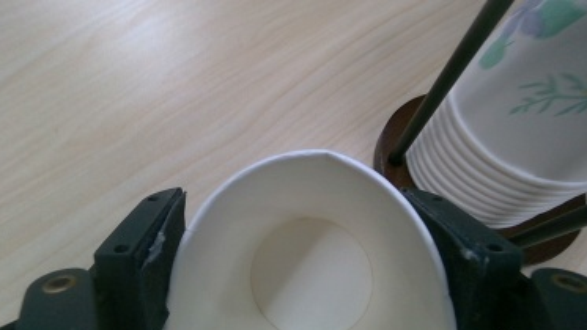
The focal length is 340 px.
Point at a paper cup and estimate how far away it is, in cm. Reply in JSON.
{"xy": [307, 296], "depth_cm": 12.1}
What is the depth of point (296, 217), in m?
0.12
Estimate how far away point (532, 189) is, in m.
0.13
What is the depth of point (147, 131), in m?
0.20
